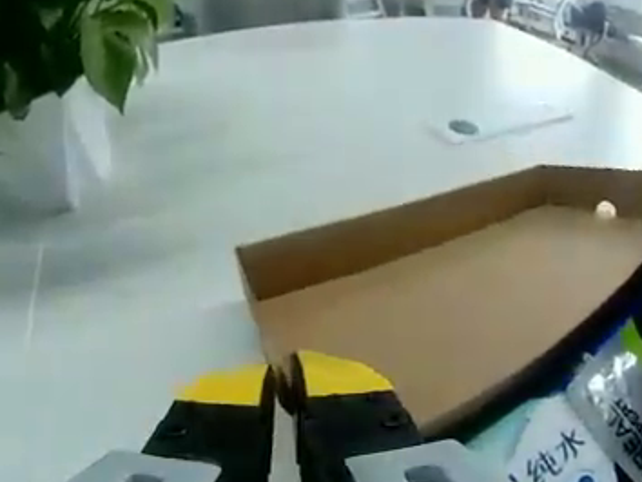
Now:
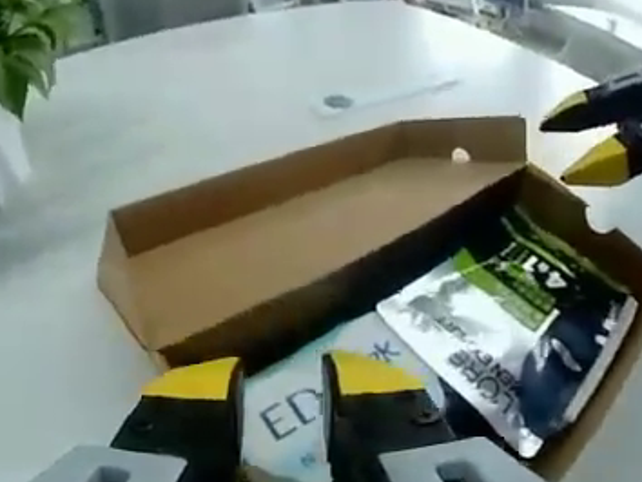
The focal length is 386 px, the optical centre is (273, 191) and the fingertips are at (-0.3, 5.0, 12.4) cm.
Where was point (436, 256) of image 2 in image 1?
[607, 327]
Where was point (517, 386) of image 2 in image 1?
out of view
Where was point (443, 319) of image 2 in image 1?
[619, 401]
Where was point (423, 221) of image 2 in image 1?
[593, 288]
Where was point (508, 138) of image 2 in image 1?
out of view
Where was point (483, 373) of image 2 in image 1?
out of view
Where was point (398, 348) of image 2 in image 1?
[582, 437]
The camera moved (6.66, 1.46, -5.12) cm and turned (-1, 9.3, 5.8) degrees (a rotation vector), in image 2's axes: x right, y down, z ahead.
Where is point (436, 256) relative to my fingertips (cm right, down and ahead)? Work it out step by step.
Same point in image 1: (607, 327)
Lens distortion: too large to triangulate
Depth ≈ 22.8 cm
Right of the camera ≈ 10.4 cm
Down from the camera ≈ 4.1 cm
Offset = (right, down, depth) − fingertips = (10.4, 4.1, 22.8) − (-0.3, 5.0, 12.4) = (10.7, -0.9, 10.4) cm
If I closed now, would that point be between the fingertips? no
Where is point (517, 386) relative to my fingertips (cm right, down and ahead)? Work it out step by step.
Same point in image 1: out of view, so can't triangulate
Depth ≈ 14.5 cm
Right of the camera ≈ 12.2 cm
Down from the camera ≈ 9.8 cm
Offset = (right, down, depth) − fingertips = (12.2, 9.8, 14.5) − (-0.3, 5.0, 12.4) = (12.5, 4.8, 2.1) cm
If I closed now, would that point be between the fingertips? no
